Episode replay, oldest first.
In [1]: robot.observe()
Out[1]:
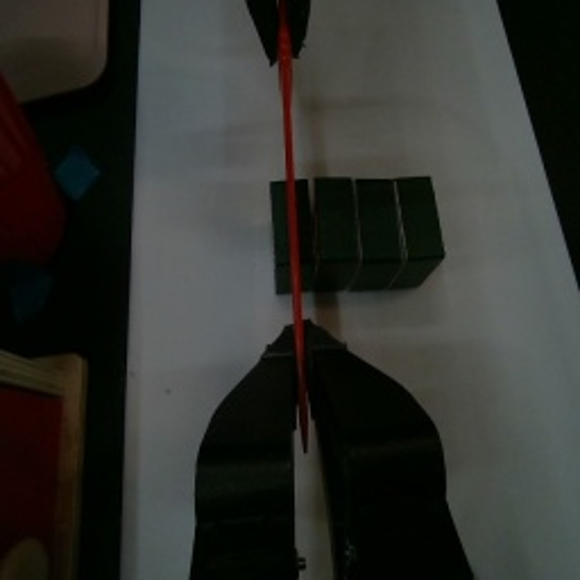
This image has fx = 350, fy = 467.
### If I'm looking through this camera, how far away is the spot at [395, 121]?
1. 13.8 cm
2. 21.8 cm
2

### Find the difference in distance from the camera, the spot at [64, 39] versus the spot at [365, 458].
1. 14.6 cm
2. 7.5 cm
1

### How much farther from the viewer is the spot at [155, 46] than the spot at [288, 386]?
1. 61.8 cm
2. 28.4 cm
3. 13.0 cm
3

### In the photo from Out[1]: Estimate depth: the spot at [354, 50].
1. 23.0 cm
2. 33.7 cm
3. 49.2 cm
1

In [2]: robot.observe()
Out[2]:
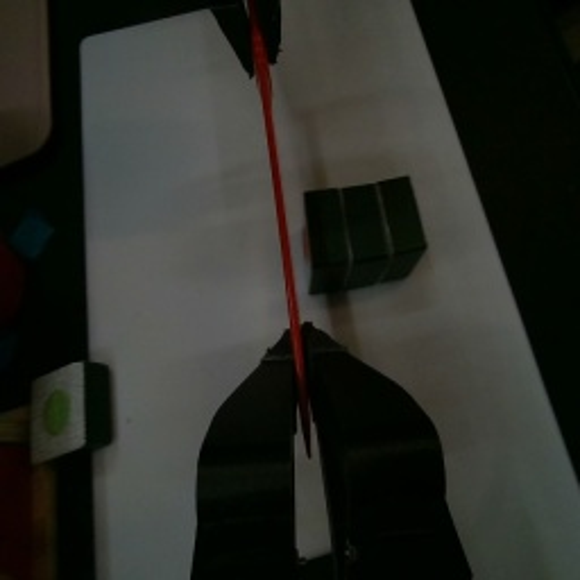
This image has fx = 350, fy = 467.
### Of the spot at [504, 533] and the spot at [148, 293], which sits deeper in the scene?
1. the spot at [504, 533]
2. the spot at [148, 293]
2

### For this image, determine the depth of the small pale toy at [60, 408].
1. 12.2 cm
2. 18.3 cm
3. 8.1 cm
2

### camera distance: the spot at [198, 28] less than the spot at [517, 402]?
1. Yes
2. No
2

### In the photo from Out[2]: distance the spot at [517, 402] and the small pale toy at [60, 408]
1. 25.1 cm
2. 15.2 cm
1

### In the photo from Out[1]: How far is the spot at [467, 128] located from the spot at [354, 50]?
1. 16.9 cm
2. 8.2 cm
2

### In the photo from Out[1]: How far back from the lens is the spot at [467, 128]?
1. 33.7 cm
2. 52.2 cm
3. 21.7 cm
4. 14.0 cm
3

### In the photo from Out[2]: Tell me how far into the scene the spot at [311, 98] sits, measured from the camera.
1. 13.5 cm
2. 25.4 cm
2

